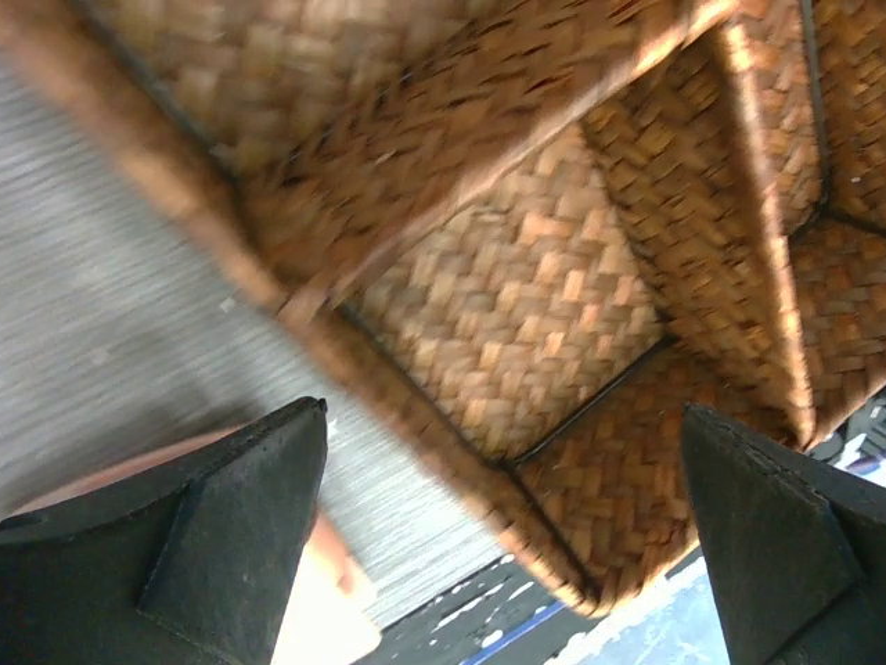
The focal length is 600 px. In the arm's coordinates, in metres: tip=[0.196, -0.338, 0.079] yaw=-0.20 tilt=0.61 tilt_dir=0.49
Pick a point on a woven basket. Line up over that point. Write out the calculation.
Woven basket: at (582, 214)
Where the gripper would land: (414, 312)
Error right in the picture: about 0.062 m
Error up in the picture: about 0.025 m
Picture right, in the arm's axes = (cos(yaw), sin(yaw)) = (cos(-0.20), sin(-0.20)) = (0.980, -0.199)
Picture up, in the arm's axes = (-sin(yaw), cos(yaw)) = (0.199, 0.980)
Move = error right * picture right + error up * picture up = 0.062 * (0.980, -0.199) + 0.025 * (0.199, 0.980) = (0.066, 0.012) m
New position = tip + move = (0.196, -0.338) + (0.066, 0.012) = (0.262, -0.326) m
Length of the move = sqrt(0.066^2 + 0.012^2) = 0.067 m
Lined up to begin with (within 0.02 m)? 0.067 >= 0.02, so no
